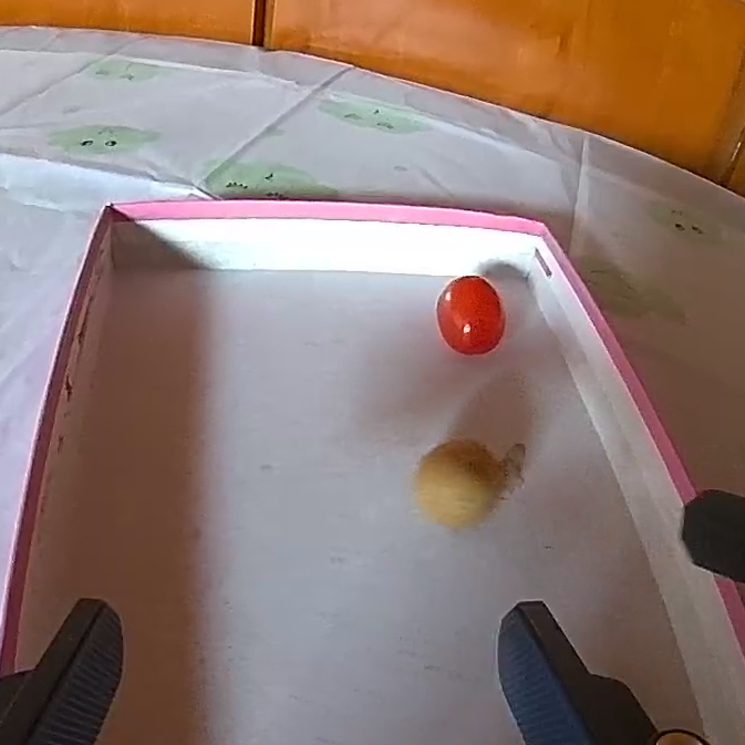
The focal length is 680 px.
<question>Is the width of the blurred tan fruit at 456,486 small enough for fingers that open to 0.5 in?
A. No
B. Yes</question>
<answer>A</answer>
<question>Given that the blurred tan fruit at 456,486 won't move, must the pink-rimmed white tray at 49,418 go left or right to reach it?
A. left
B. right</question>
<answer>B</answer>
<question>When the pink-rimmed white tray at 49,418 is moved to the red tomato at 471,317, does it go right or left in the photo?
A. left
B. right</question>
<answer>B</answer>
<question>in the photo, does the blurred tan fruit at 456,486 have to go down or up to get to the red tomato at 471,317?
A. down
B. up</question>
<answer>B</answer>
